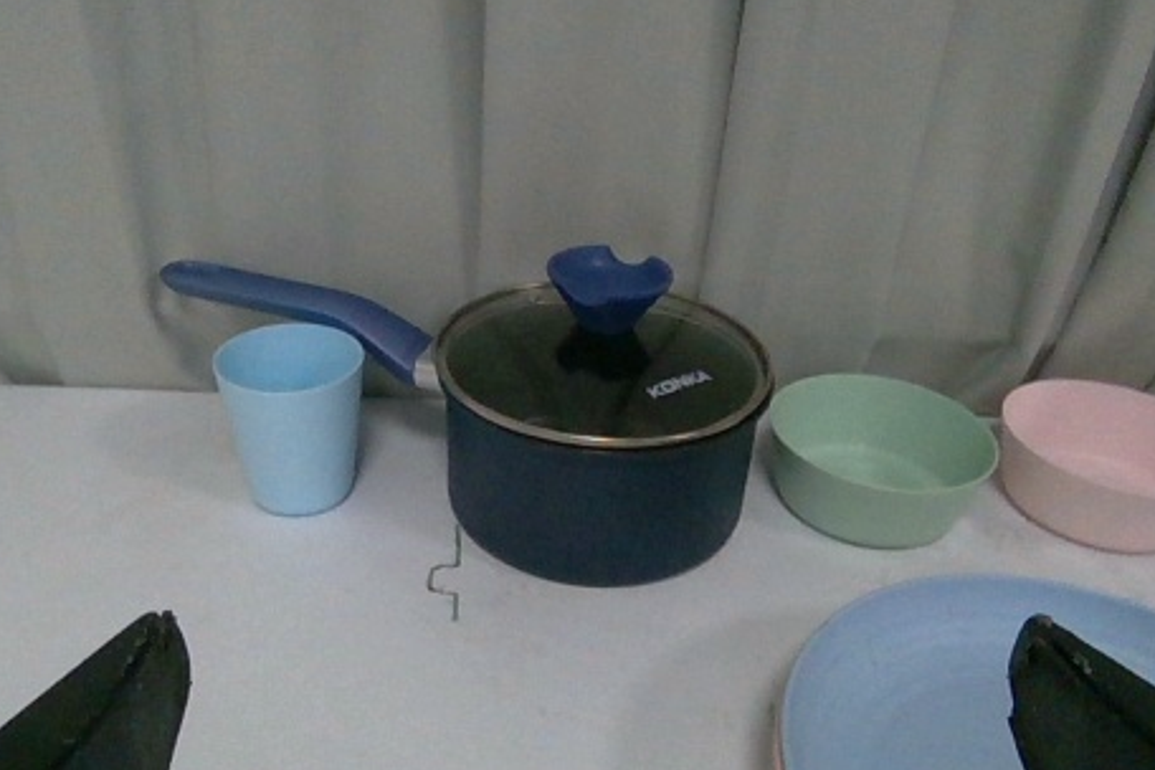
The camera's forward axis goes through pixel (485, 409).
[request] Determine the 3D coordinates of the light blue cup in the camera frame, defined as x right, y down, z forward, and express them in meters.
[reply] -0.122, -0.021, 0.548
